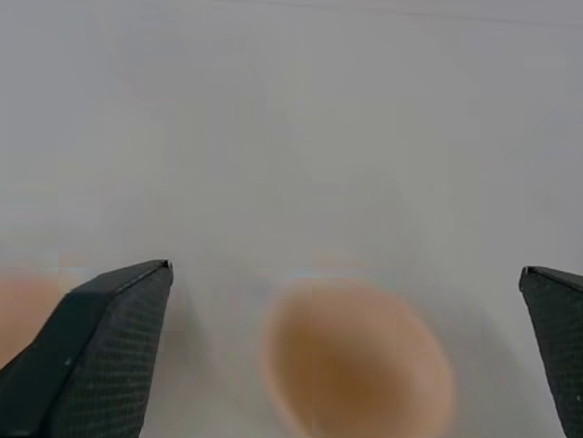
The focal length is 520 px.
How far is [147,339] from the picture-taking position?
0.294ft

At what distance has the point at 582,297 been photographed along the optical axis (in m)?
0.079

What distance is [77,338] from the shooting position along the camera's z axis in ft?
0.218

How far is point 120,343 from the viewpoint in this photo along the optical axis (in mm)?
76

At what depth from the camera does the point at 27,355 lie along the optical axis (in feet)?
0.216

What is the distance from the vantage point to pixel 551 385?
3.50 inches
